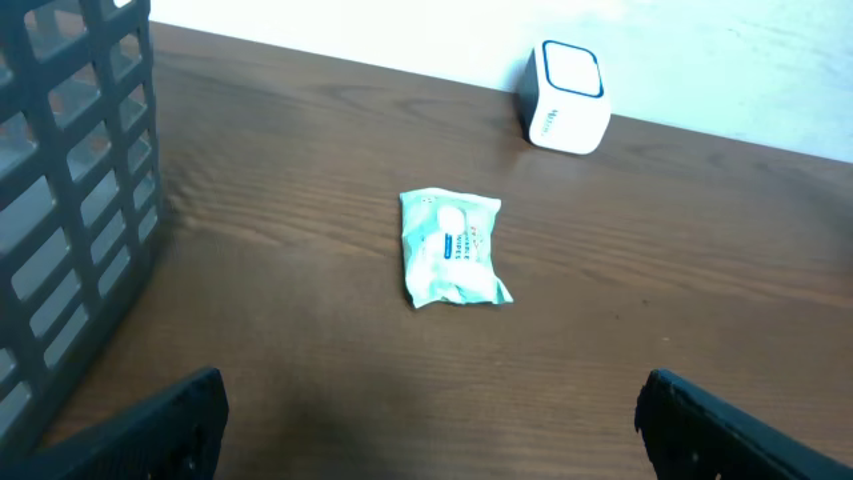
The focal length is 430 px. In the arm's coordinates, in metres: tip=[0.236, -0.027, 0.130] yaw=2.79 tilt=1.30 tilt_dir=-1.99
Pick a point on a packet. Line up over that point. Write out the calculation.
Packet: pixel (448, 218)
Going straight down, the gripper lands: below the picture
Offset right in the picture ≈ 0.040 m
Offset up in the picture ≈ 0.200 m
Picture right, in the arm's axes = (cos(yaw), sin(yaw)) = (cos(2.79), sin(2.79)) = (-0.939, 0.344)
Picture up, in the arm's axes = (-sin(yaw), cos(yaw)) = (-0.344, -0.939)
Move = offset right * picture right + offset up * picture up = 0.040 * (-0.939, 0.344) + 0.200 * (-0.344, -0.939) = (-0.106, -0.174) m
Goal = tip + move = (0.236, -0.027) + (-0.106, -0.174) = (0.130, -0.201) m
Distance to move = sqrt((-0.106)^2 + (-0.174)^2) = 0.204 m
Lined up before moving (within 0.02 m)? 0.204 >= 0.02, so no
